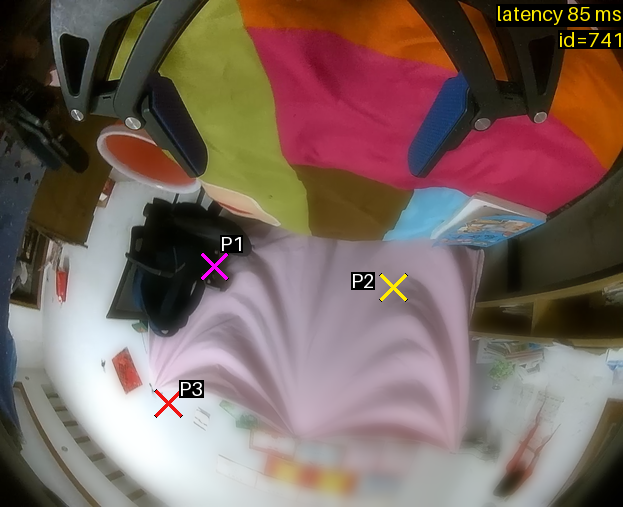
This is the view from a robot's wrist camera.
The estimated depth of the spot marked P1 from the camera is 42.7 in.
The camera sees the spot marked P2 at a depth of 43.0 in.
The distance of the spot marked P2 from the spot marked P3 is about 64.1 in.
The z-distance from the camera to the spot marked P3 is 45.1 in.
